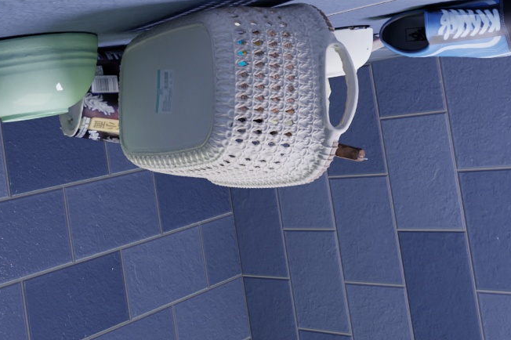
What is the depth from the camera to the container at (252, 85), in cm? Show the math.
Edge pixels: (118, 95), (358, 95)
Real size across the view ~ 24.2 cm
Size in pixels = 358 - 118 = 240 px
Focal length ~ 720 px
Distance from the camera = focal length * real size / size in pixels = 720 * 24.2 / 240 = 72.6 cm
